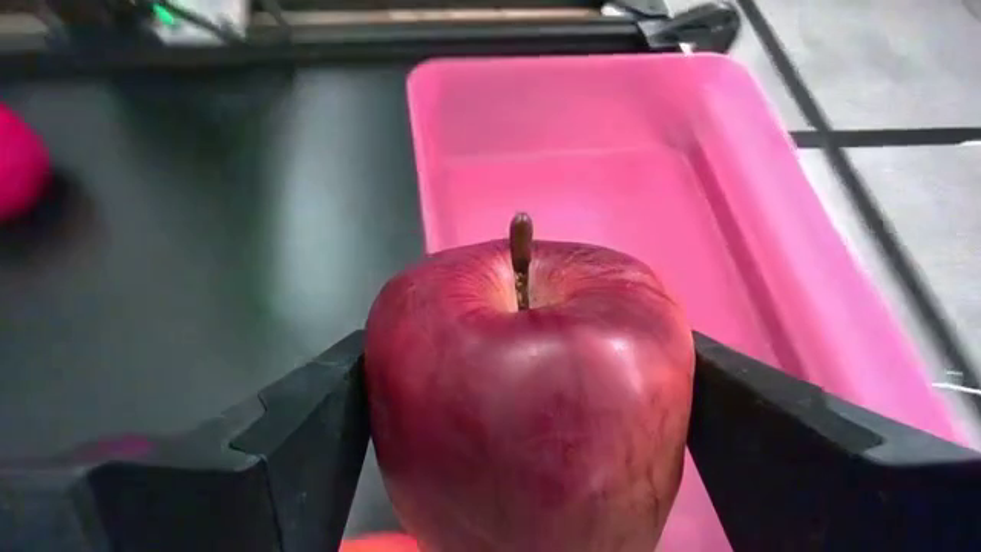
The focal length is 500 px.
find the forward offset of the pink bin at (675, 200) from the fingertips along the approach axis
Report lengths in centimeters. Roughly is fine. About 21 centimeters along the axis.
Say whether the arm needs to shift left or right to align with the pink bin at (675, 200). Right, judging by the image.
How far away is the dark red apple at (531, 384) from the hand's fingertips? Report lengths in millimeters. Close to 35 millimeters.
